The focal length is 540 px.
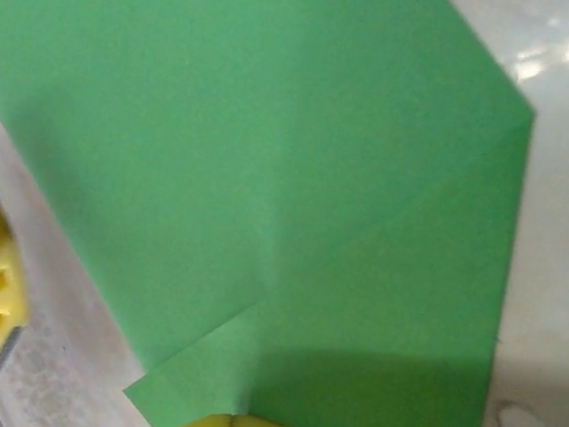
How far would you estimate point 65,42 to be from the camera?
0.331 ft

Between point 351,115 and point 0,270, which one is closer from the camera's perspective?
point 351,115

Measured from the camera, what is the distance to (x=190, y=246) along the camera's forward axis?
0.297 feet

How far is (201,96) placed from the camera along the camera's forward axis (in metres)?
0.074

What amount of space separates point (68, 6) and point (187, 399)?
83mm

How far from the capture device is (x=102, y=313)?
0.467ft

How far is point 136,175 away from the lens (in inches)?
3.82

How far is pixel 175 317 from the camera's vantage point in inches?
4.16

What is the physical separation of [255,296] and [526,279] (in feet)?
0.137

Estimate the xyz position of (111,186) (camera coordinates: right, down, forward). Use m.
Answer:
(-0.035, -0.006, 0.107)

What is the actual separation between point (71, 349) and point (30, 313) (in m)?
0.049

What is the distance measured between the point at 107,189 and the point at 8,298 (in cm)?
3.1

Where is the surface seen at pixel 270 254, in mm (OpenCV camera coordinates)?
(-2, 6, 74)

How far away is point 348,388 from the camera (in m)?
0.071

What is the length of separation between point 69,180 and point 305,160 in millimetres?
82

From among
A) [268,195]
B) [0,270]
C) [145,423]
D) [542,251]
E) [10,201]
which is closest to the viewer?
[542,251]

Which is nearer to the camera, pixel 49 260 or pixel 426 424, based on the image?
pixel 426 424

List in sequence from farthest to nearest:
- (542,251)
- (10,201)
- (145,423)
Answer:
(10,201) → (145,423) → (542,251)

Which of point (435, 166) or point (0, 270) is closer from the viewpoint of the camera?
point (435, 166)

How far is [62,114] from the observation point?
0.374 ft

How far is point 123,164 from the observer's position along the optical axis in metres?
0.100

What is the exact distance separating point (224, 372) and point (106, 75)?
5.8 centimetres

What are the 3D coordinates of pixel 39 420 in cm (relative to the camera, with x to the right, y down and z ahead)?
(-15.6, 13.3, 32.0)
